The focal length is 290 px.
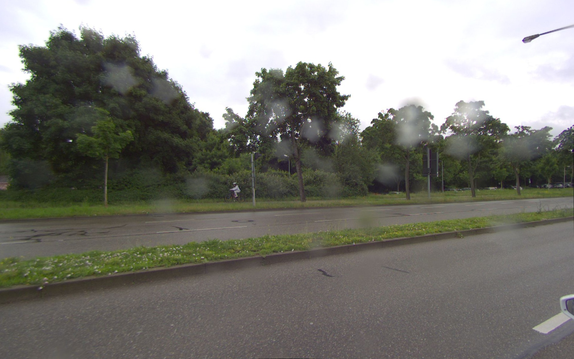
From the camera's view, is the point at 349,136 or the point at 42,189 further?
the point at 349,136

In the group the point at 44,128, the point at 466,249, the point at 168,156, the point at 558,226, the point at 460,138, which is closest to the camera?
the point at 466,249

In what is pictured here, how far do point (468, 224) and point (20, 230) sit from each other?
13.8 m

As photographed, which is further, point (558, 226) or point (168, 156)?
point (168, 156)

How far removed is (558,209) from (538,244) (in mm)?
7971

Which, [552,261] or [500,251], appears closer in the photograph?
[552,261]

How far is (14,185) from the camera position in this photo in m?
20.0

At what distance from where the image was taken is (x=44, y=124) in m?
19.3

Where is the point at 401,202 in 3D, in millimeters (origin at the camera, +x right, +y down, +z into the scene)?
(9739, 1743, 25495)

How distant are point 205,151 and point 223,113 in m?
16.8

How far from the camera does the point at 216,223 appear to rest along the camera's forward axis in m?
10.7

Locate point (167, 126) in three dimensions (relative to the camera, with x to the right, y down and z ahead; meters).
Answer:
(-9.36, -4.09, 22.59)

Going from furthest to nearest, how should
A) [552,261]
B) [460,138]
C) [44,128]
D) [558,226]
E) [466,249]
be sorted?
[460,138]
[44,128]
[558,226]
[466,249]
[552,261]

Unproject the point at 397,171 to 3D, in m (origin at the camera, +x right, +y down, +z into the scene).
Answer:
(20.94, -1.87, 56.77)

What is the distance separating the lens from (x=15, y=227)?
9694 mm

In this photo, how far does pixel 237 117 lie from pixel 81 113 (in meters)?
9.72

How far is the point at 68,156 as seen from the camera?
885 inches

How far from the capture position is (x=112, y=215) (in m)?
14.4

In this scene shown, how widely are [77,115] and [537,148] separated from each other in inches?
1981

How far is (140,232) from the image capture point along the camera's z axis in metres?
8.60

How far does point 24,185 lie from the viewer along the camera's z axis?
20333mm

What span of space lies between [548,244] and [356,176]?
26.8m

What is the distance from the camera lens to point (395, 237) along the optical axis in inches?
278
